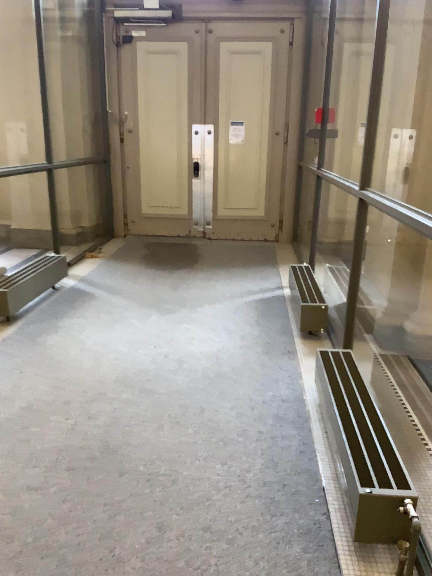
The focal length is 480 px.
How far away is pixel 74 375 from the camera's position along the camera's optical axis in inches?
119

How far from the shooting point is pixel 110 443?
235 cm

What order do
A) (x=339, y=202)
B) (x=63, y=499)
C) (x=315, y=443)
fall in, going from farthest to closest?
(x=339, y=202), (x=315, y=443), (x=63, y=499)

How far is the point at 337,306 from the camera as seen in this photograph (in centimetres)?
360

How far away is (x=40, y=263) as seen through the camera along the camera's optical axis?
4.38 m

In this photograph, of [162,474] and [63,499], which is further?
[162,474]

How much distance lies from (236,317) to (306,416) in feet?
4.97

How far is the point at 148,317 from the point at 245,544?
2.42 meters

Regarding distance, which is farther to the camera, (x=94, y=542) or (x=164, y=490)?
(x=164, y=490)

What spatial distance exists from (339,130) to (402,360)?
8.69 ft

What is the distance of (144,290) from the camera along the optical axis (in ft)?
15.2

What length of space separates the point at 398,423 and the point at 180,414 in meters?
1.13

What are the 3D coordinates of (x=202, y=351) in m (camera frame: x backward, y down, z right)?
(-3.40, 0.46, -0.10)

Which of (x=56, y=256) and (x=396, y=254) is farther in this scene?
(x=56, y=256)

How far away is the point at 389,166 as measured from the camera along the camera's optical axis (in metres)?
3.49

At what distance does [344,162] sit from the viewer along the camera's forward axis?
4.32 metres

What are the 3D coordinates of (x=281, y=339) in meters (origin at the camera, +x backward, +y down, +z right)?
(-3.62, 0.40, 0.48)

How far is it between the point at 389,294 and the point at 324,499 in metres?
1.95

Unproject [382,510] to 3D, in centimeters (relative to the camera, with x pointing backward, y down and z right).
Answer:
(-165, 77, 57)

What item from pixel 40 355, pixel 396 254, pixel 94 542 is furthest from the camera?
pixel 396 254

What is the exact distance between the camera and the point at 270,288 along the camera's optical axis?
15.7 ft

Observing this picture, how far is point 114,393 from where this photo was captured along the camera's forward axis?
2811 mm

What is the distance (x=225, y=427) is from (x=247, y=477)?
0.39 m
